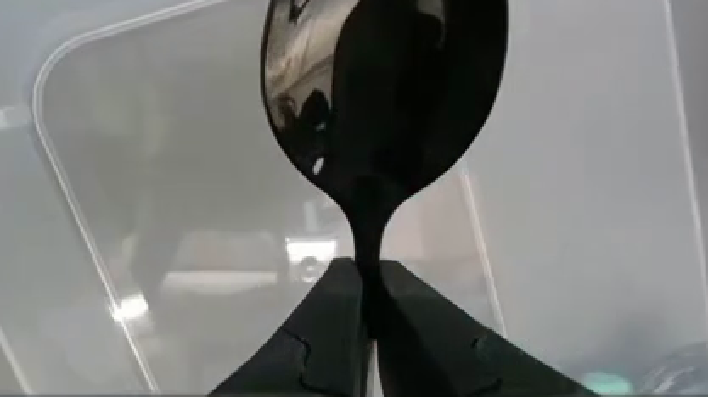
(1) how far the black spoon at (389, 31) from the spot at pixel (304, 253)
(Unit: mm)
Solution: 97
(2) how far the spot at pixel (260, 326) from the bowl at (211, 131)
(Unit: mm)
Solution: 64
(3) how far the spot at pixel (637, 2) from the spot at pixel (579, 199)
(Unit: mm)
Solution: 68
